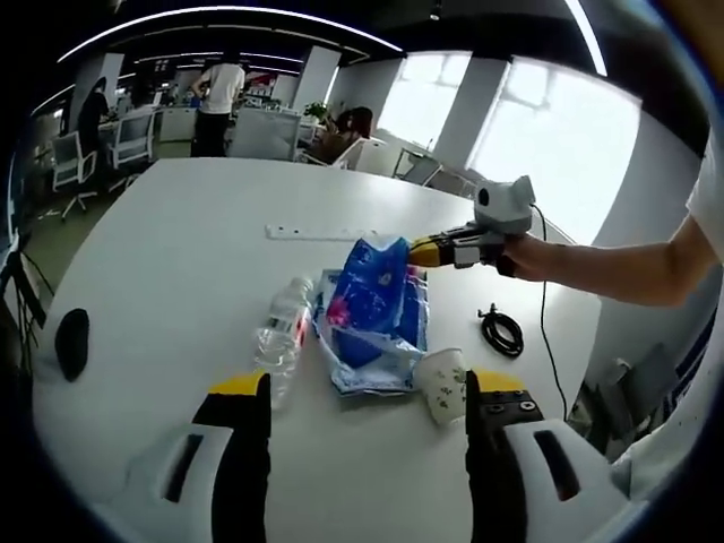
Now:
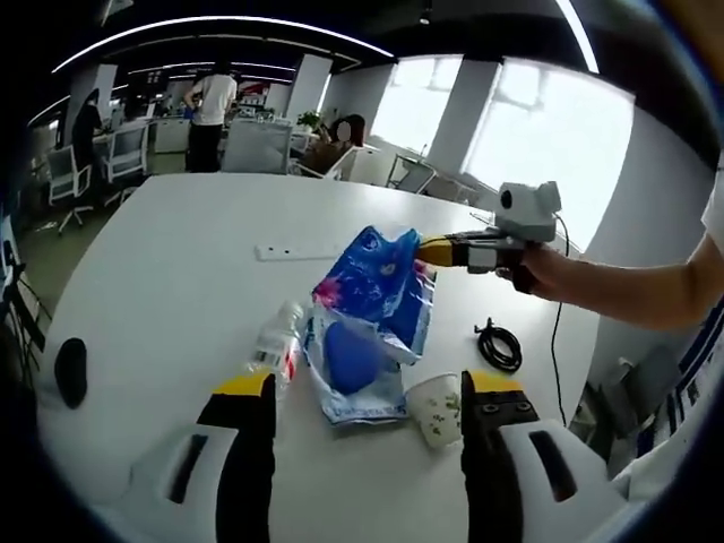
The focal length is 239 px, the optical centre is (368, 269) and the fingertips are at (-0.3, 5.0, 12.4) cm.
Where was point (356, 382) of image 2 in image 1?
[364, 356]
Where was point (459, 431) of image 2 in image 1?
[465, 417]
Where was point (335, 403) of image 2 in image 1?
[344, 374]
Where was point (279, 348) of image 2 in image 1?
[291, 316]
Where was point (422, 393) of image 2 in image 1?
[430, 365]
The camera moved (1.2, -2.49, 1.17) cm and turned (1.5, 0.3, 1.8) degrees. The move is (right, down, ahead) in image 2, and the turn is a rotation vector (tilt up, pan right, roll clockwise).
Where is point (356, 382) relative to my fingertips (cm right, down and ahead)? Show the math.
In image 1: (364, 356)
Lens distortion: too large to triangulate
Estimated depth ≈ 27.3 cm
Right of the camera ≈ -1.4 cm
Down from the camera ≈ 14.1 cm
Offset = (right, down, depth) - fingertips = (-1.4, 14.1, 27.3) - (-0.3, 5.0, 12.4) = (-1.1, 9.1, 14.9) cm
If I closed now, would that point be between the fingertips? no
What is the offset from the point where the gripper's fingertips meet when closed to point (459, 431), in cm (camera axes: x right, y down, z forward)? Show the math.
In image 1: (465, 417)
Lens distortion: too large to triangulate
Estimated depth ≈ 20.3 cm
Right of the camera ≈ 10.0 cm
Down from the camera ≈ 17.7 cm
Offset = (right, down, depth) - fingertips = (10.0, 17.7, 20.3) - (-0.3, 5.0, 12.4) = (10.3, 12.7, 7.9) cm
If I closed now, would that point be between the fingertips? no
